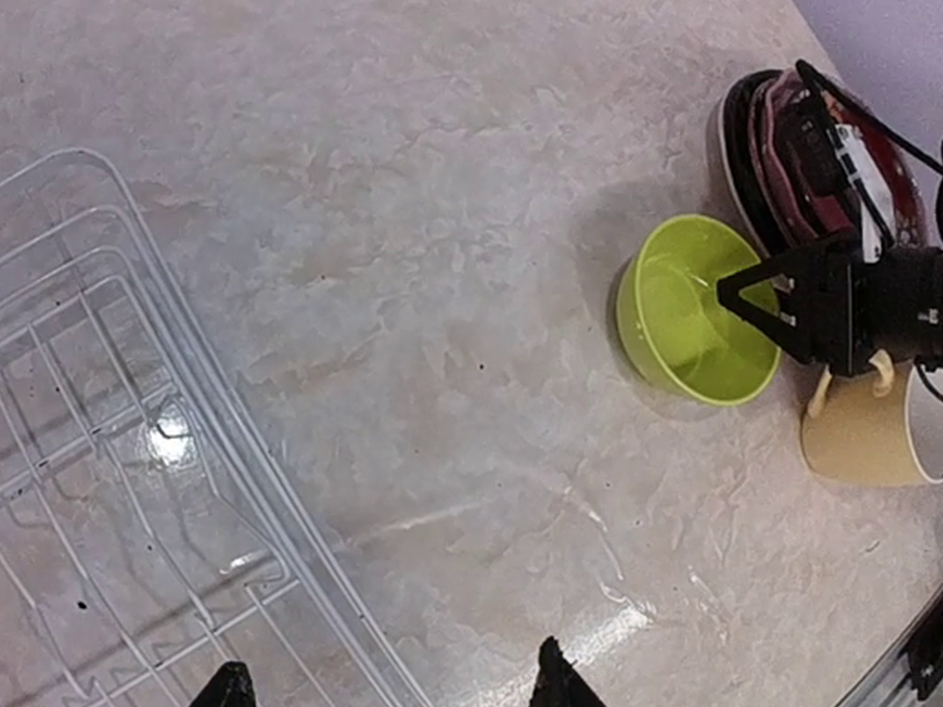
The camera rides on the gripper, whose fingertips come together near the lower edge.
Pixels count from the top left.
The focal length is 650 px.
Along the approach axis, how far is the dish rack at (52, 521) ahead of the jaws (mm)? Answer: 162
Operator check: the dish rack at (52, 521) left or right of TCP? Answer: left
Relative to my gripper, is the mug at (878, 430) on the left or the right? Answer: right
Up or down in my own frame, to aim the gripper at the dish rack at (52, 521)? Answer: down
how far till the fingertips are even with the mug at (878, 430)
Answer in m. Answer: 0.204
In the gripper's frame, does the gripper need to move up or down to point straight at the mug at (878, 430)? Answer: down
